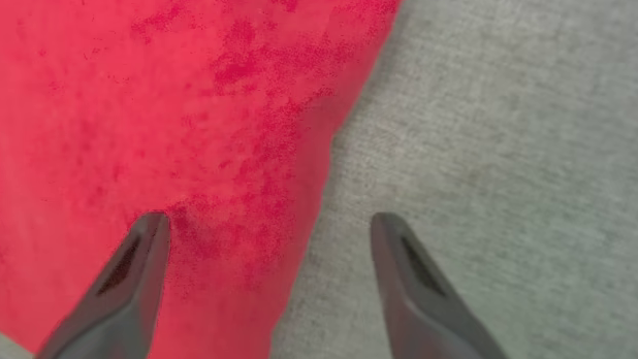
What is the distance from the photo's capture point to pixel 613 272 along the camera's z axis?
0.420 ft

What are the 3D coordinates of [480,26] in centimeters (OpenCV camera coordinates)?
(3.8, -3.7, 12.7)

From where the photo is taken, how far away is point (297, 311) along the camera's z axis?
145mm

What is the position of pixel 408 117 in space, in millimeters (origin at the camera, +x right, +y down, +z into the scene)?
(22, -16, 132)

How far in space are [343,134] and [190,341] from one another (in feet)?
0.232

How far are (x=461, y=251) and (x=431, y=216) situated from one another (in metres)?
0.012

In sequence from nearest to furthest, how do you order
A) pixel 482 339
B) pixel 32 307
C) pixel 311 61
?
pixel 482 339
pixel 311 61
pixel 32 307

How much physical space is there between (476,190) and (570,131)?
0.98 inches

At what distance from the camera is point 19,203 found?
0.137 meters

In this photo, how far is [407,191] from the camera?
135 mm

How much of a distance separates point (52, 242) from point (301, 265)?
0.236 ft

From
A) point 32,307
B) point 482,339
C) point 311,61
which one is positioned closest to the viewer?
point 482,339

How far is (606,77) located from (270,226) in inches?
3.36

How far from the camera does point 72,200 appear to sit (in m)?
0.132

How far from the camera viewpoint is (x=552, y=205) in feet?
0.422

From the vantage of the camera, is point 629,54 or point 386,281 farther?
point 629,54

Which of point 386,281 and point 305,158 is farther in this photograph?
point 305,158

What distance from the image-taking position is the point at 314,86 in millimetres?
119

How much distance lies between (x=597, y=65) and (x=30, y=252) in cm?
15.6

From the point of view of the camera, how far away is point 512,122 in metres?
0.128

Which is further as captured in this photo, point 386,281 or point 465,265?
point 465,265

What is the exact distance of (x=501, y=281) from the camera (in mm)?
133

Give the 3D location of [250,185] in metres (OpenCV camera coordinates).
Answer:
(-0.017, 0.001, 0.122)
